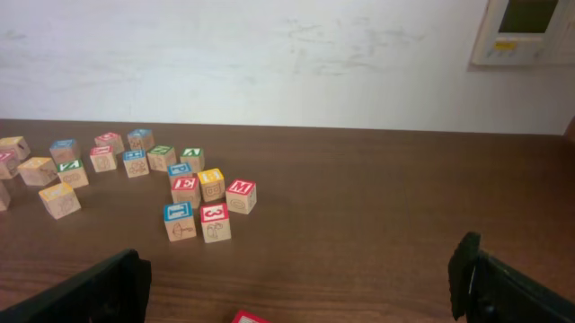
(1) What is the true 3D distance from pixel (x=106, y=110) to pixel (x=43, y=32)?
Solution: 17.3cm
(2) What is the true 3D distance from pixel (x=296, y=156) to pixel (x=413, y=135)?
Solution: 26.3cm
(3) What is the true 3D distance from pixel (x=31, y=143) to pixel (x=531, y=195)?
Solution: 84.9cm
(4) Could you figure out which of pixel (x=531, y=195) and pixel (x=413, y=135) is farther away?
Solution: pixel (x=413, y=135)
